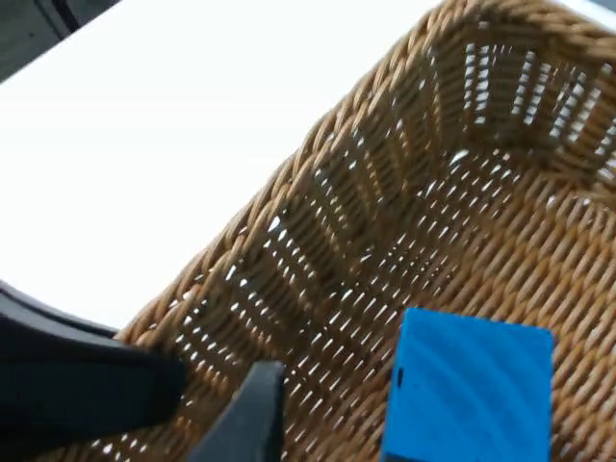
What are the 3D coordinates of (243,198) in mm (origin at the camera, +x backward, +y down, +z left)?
(-446, -38, 48)

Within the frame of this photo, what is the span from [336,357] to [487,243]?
10.2 centimetres

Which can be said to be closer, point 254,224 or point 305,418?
point 254,224

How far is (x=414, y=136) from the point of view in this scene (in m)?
0.296

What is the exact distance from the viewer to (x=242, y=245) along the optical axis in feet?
0.734

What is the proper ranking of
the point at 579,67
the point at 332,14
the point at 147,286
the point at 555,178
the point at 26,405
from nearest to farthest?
1. the point at 26,405
2. the point at 579,67
3. the point at 555,178
4. the point at 147,286
5. the point at 332,14

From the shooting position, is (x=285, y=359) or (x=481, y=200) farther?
(x=481, y=200)

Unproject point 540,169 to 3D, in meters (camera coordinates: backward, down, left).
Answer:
(-0.330, -0.044, -0.130)

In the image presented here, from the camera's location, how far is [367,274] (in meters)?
0.314

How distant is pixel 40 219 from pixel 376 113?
315 mm

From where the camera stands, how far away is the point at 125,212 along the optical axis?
0.453 m

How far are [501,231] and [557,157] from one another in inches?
1.98

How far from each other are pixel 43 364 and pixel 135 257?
10.86 inches

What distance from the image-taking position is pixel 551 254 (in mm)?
305

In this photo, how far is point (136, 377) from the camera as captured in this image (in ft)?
0.610

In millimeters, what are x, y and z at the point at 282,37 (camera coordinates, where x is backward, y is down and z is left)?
(-526, -188, 22)

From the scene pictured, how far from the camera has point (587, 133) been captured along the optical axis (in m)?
0.294

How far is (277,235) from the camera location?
0.783ft

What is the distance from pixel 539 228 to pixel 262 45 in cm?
31.6

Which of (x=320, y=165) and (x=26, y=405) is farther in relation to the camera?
(x=320, y=165)

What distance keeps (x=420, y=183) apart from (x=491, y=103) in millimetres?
56

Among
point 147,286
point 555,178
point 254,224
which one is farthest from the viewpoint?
point 147,286

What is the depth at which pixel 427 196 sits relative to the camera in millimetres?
333
